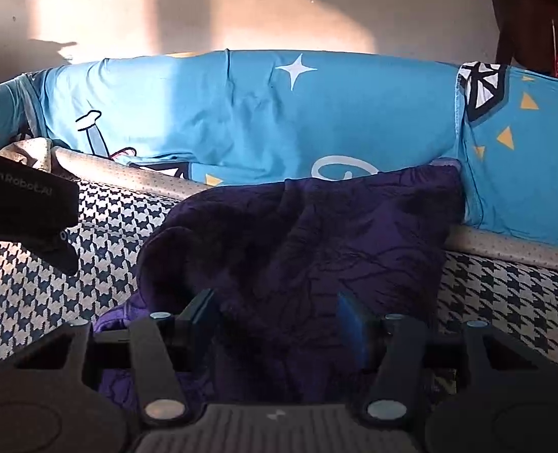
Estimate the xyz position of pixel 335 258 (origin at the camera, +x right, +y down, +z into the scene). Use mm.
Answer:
(36, 21, 239)

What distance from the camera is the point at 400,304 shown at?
0.200 meters

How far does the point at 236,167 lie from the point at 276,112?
0.079 m

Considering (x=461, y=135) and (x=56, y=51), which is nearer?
(x=461, y=135)

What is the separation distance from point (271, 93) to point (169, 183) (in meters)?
0.161

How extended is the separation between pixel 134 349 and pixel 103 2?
0.875 metres

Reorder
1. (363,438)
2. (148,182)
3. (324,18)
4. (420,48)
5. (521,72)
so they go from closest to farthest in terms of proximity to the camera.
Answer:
(363,438) < (521,72) < (148,182) < (324,18) < (420,48)

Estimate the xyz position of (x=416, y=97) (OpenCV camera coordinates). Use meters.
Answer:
(0.139, -0.128, 0.347)

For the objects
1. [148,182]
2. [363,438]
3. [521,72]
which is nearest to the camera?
[363,438]

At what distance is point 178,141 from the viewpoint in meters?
0.455

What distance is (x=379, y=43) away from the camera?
3.423 feet

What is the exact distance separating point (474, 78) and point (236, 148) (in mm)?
273

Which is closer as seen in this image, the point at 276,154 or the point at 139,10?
the point at 276,154

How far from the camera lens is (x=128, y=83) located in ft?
1.574

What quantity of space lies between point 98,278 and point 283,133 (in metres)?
0.244

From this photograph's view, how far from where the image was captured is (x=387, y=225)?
25.3 cm

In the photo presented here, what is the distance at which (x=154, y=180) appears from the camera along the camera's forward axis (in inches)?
17.58

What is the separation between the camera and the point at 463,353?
7.4 centimetres

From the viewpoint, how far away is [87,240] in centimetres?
35.5

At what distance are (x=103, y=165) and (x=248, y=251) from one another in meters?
0.326

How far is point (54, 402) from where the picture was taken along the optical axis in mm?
52

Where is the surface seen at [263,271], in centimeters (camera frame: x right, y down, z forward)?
(-1.0, 3.0, 24.9)

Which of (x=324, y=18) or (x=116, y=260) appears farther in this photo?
(x=324, y=18)
